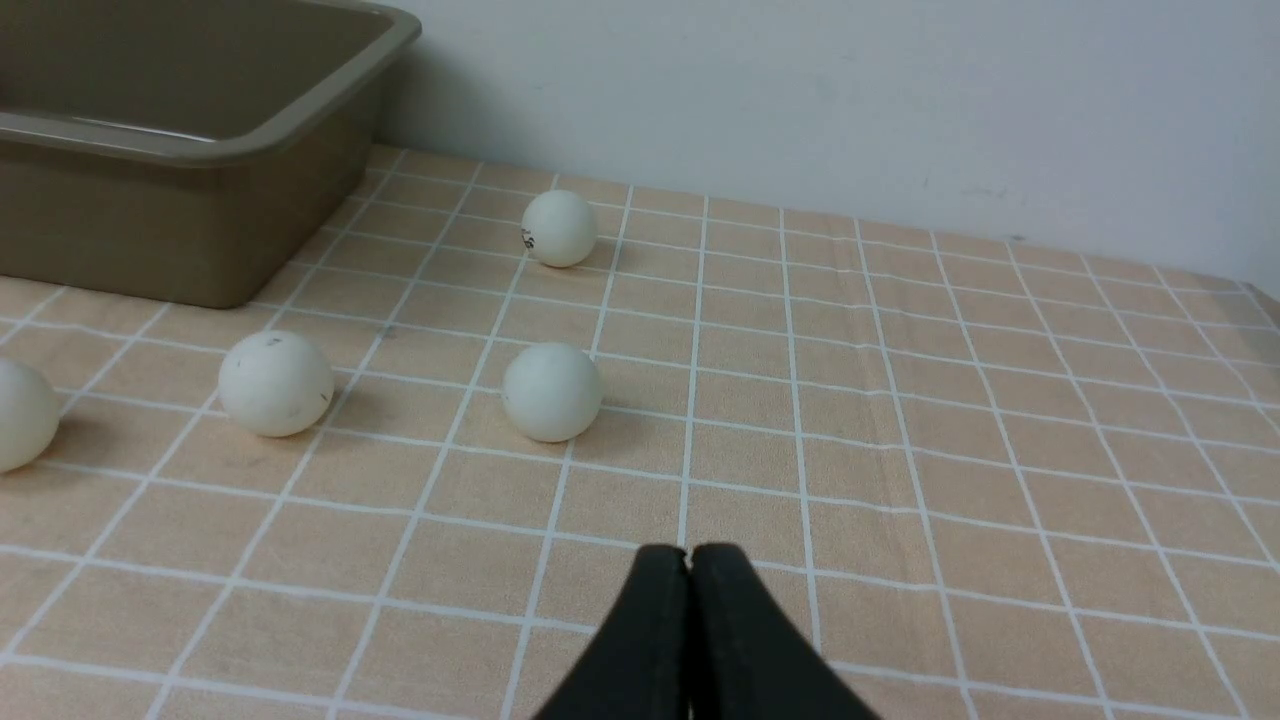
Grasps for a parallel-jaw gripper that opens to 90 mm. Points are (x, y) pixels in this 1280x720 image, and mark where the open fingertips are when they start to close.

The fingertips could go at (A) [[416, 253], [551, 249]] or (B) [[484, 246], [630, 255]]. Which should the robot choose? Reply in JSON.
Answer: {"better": "B", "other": "finger_hits_object"}

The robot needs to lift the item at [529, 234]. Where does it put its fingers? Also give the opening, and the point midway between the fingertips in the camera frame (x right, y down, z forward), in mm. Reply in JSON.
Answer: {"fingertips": [[493, 239], [622, 260]], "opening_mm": 69, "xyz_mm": [-54, -67, 480]}

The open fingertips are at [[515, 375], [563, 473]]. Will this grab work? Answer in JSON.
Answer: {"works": true}

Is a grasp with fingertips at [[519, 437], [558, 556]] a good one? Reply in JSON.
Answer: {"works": false, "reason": "finger_hits_object"}

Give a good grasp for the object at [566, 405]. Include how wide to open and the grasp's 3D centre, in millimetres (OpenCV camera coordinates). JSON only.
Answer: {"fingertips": [[475, 428], [611, 394]], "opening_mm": 61, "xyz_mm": [-46, 14, 369]}

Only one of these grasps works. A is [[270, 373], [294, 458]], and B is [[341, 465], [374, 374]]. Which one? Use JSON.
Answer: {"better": "A", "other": "slips"}

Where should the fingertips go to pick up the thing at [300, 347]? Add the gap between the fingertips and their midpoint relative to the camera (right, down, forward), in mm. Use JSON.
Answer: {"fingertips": [[199, 411], [360, 411]], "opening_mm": 57, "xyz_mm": [-144, 14, 347]}

